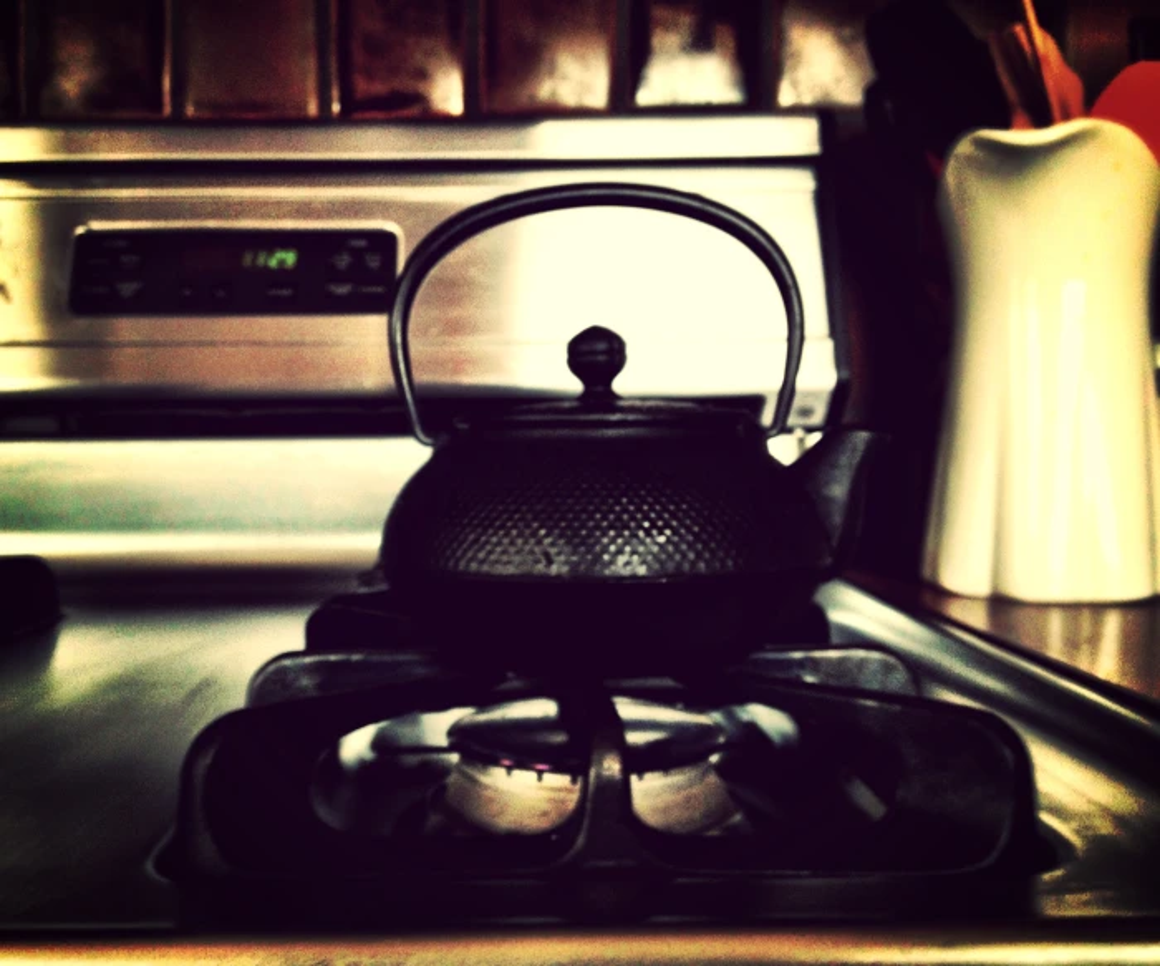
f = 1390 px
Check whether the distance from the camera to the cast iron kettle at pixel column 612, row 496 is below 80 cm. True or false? True
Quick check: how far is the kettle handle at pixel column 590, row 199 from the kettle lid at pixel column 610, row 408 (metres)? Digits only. 0.098
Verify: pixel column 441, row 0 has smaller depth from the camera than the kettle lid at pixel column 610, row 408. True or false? False
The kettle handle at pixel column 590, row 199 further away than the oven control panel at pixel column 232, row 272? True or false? False
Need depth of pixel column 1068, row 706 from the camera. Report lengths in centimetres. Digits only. 53.1
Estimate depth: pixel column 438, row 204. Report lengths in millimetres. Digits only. 831
